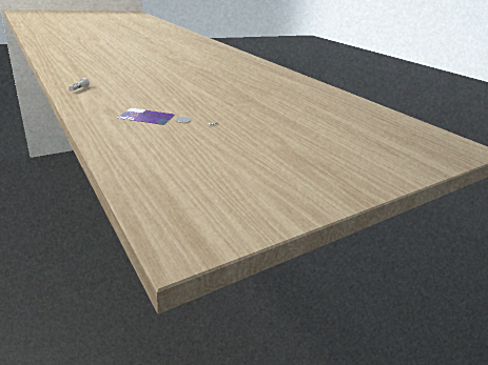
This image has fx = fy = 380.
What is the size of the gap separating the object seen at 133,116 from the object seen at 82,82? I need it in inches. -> 5.5
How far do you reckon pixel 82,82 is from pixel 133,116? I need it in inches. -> 7.5
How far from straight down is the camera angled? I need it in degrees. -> 59
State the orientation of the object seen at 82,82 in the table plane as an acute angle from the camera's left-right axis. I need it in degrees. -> 77
